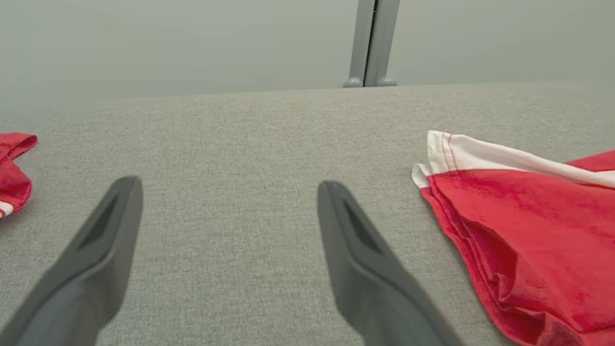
How far away does the shorts seen at (612, 266) sit from the point where this was shot?
26.8 cm or so.
How far into the scene is the point at (267, 86), counting from the camera?
The point at (267, 86) sits about 88.2 cm away.
Hey, which is nearer the camera, the point at (107, 166) or the point at (196, 297)?
The point at (196, 297), I think.
Camera-to-point at (578, 97) range?
Depth: 52.8 cm.
Judging from the image, how far is the shorts seen at (612, 266) from the point at (234, 253)?
Straight line: 20.6 cm.
